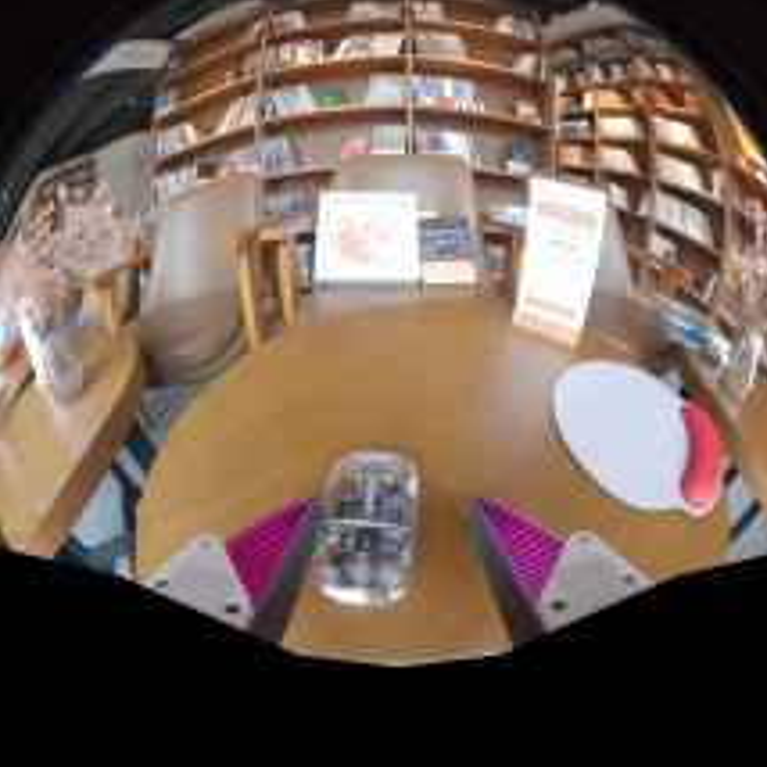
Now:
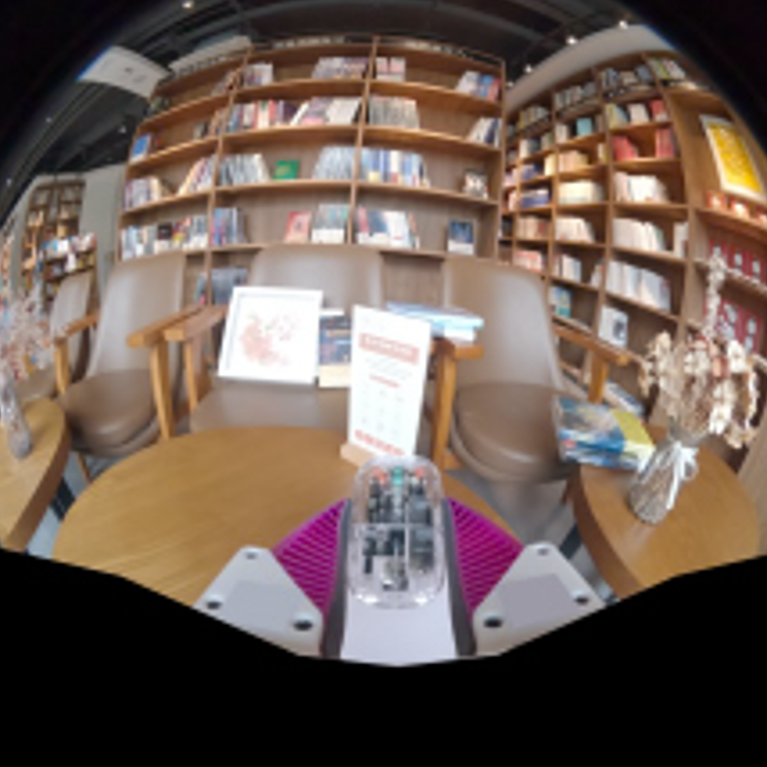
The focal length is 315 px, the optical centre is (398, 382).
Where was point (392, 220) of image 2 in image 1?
[452, 140]
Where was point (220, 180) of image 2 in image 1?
[264, 113]
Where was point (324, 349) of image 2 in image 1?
[424, 249]
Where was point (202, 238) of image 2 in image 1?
[252, 168]
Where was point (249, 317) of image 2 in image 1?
[340, 221]
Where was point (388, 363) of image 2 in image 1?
[567, 228]
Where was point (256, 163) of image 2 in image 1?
[302, 94]
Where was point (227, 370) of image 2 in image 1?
[323, 273]
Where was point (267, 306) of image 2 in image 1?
[359, 209]
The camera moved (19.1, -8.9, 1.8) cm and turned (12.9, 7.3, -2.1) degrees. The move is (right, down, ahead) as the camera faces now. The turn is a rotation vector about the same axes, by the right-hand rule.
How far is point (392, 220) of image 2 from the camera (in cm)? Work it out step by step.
Match in image 1: (452, 140)
Lens distortion: too large to triangulate
Estimated depth: about 166.1 cm
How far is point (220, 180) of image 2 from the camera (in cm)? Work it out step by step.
Match in image 1: (264, 113)
Lens distortion: too large to triangulate
Estimated depth: about 137.4 cm
